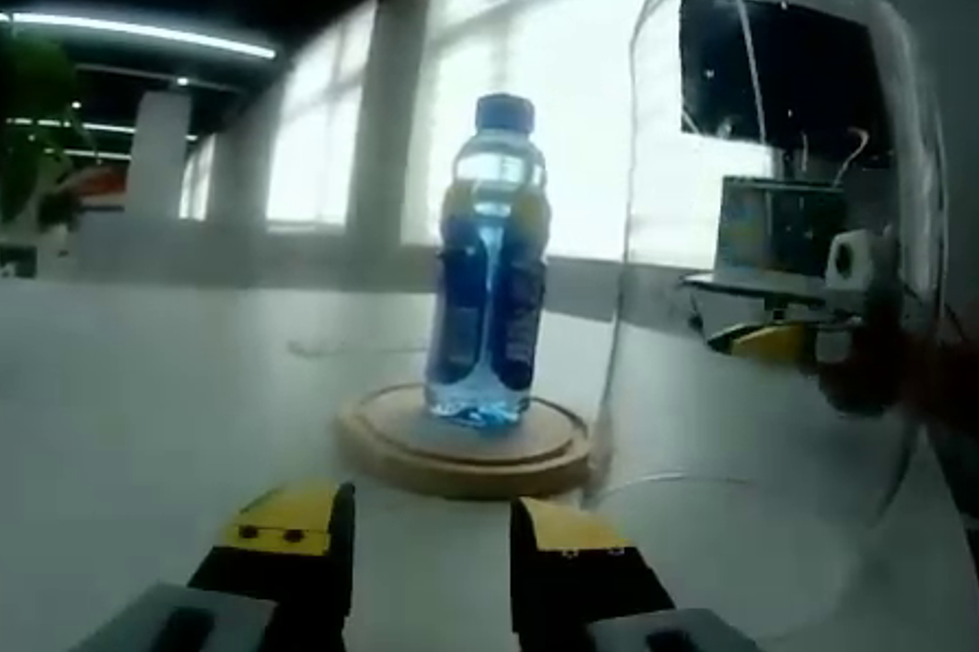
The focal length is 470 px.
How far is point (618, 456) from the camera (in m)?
0.30
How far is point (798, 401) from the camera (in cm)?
43.6
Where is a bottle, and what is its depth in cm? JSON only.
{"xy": [496, 213], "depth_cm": 26.4}
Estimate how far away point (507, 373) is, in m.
0.28
